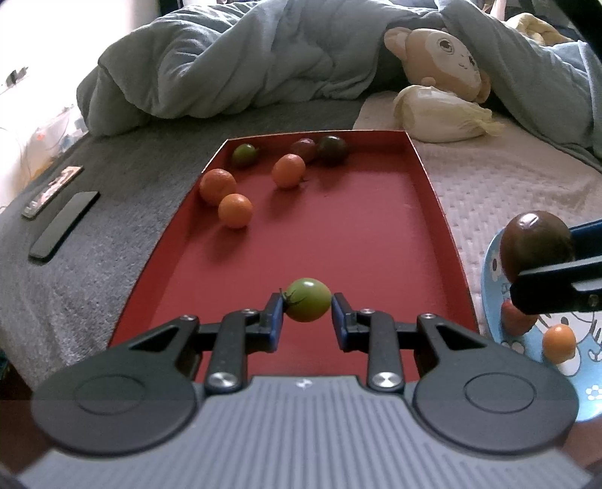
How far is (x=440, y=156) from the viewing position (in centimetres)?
33.3

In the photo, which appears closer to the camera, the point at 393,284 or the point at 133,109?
the point at 393,284

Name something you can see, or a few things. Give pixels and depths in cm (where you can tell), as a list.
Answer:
- bunched duvet [244, 64]: 40.2 cm
- plush monkey [444, 56]: 37.6 cm
- small green tomato [308, 299]: 14.6 cm
- red tray [436, 195]
- orange fruit [558, 343]
- cabbage [440, 113]: 33.8 cm

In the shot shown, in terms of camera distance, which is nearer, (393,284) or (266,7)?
(393,284)

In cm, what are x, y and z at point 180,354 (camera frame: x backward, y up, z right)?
(-7.0, -3.6, -3.6)

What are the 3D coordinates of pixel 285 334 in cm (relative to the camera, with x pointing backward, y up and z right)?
(-18.7, -7.3, -1.4)

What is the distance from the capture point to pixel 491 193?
28.3 cm

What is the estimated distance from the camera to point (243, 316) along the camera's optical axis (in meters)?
0.106

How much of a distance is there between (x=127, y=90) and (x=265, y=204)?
1.328ft

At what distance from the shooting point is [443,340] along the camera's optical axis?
76 millimetres

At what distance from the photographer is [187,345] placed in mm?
78

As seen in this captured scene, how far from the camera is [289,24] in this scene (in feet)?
1.505

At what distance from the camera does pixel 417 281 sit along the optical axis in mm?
206

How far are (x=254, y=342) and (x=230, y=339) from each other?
2.4cm

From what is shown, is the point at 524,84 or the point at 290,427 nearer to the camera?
the point at 290,427

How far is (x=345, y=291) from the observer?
20.8 cm

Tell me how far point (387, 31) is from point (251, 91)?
0.280m

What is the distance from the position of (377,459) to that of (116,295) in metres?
0.261
